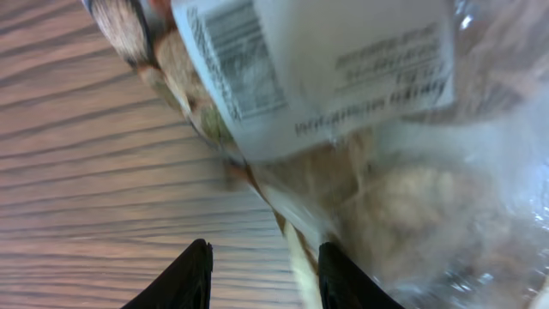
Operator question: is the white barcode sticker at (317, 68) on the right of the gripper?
yes

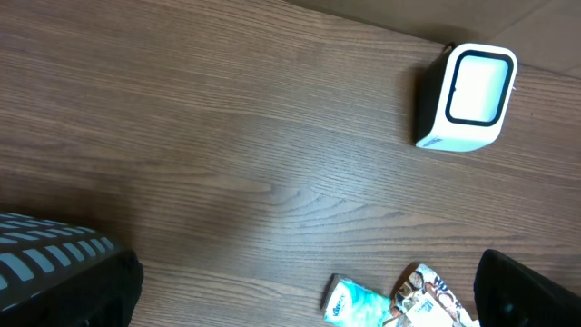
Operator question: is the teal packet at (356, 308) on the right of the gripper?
yes

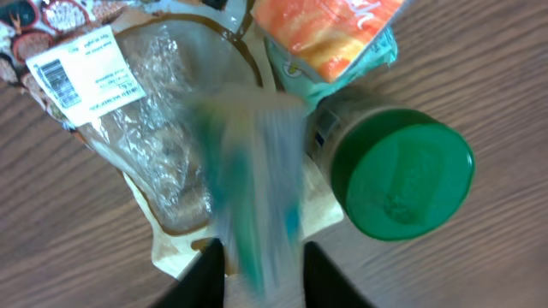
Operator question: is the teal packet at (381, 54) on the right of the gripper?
yes

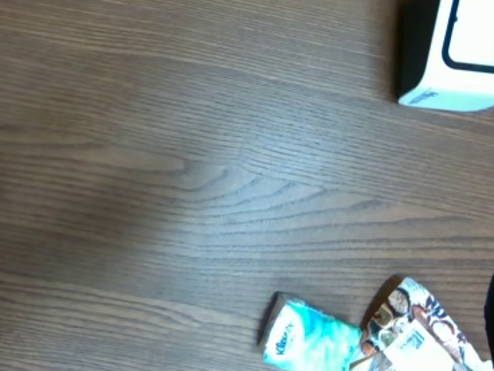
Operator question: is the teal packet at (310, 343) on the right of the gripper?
yes

